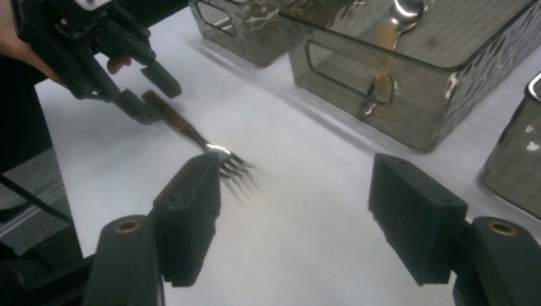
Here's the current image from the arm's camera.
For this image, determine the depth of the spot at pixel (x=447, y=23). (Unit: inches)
12 inches
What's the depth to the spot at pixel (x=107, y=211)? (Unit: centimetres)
24 centimetres
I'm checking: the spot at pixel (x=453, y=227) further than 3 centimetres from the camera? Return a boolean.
True
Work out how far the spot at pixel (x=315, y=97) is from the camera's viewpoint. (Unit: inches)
11 inches
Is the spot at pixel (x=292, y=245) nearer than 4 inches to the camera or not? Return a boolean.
False
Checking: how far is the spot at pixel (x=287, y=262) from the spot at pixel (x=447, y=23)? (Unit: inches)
12 inches
